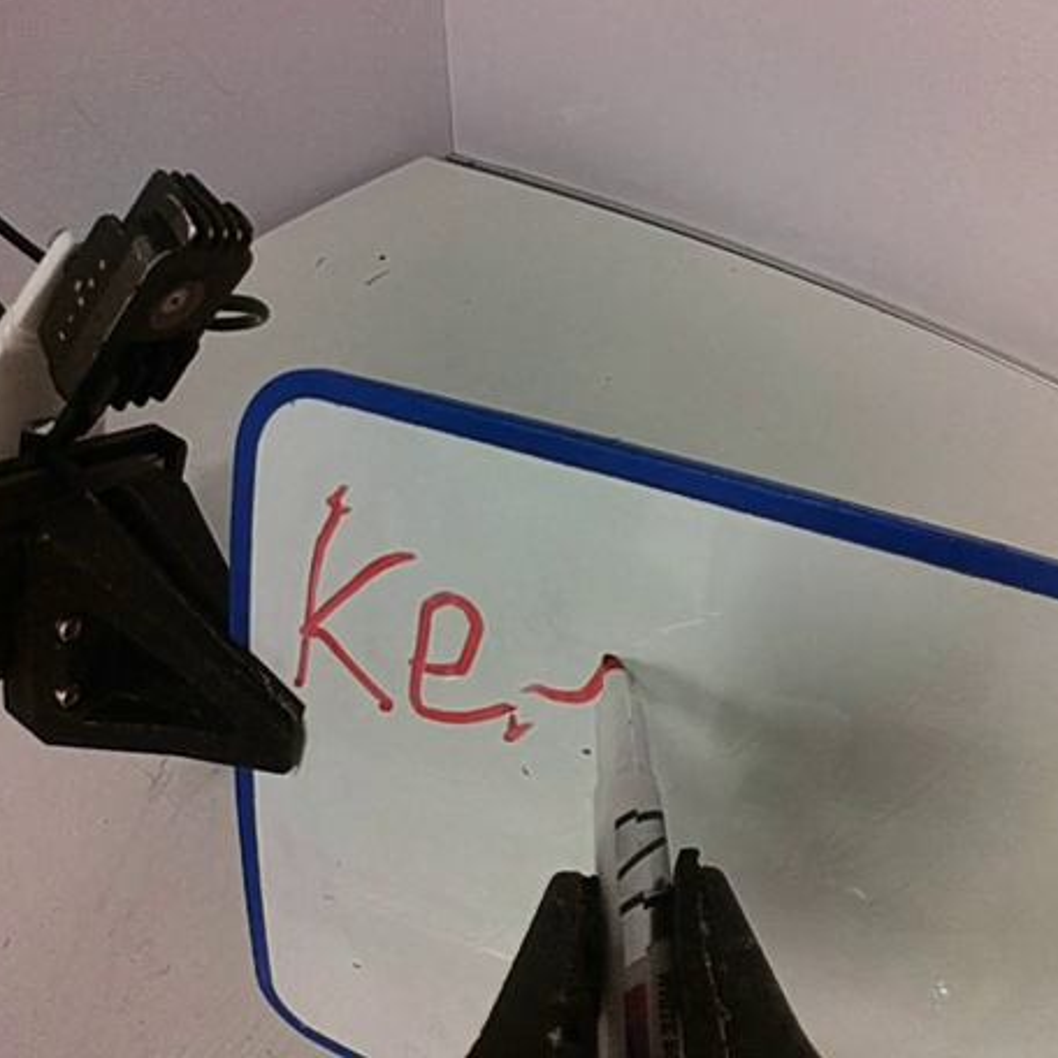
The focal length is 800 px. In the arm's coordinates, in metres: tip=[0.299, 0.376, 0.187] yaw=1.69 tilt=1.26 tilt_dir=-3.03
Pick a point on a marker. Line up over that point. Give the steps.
Marker: at (641, 1024)
Where the gripper would land: (651, 904)
Offset right in the image ≈ -0.002 m
Offset up in the image ≈ -0.018 m
Image right, in the arm's axes = (cos(yaw), sin(yaw)) = (cos(1.69), sin(1.69)) = (-0.119, 0.993)
Image up, in the arm's axes = (-sin(yaw), cos(yaw)) = (-0.993, -0.119)
Move = offset right · image right + offset up · image up = -0.002 · (-0.119, 0.993) + (-0.018) · (-0.993, -0.119) = (0.018, 0.000) m
New position = tip + move = (0.299, 0.376) + (0.018, 0.000) = (0.317, 0.376) m
Length of the move = √(0.018² + 0.000²) = 0.018 m
Lined up already (within 0.02 m)? 0.018 < 0.02, so yes
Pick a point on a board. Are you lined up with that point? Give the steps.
Board: at (1024, 803)
Where the gripper would land: (651, 904)
Offset right in the image ≈ 0.070 m
Offset up in the image ≈ 0.023 m
Image right, in the arm's axes = (cos(yaw), sin(yaw)) = (cos(1.69), sin(1.69)) = (-0.119, 0.993)
Image up, in the arm's axes = (-sin(yaw), cos(yaw)) = (-0.993, -0.119)
Move = offset right · image right + offset up · image up = 0.070 · (-0.119, 0.993) + 0.023 · (-0.993, -0.119) = (-0.031, 0.067) m
New position = tip + move = (0.299, 0.376) + (-0.031, 0.067) = (0.268, 0.443) m
Length of the move = √((-0.031)² + 0.067²) = 0.074 m
Lined up (within 0.02 m)? 0.074 ≥ 0.02, so no
